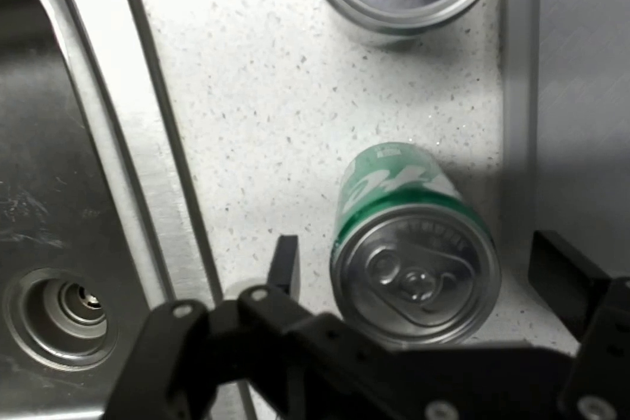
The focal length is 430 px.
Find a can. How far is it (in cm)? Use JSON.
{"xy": [415, 275], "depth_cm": 13.9}
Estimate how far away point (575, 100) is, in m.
0.216
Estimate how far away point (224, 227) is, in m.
0.250
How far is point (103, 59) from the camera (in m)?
0.224
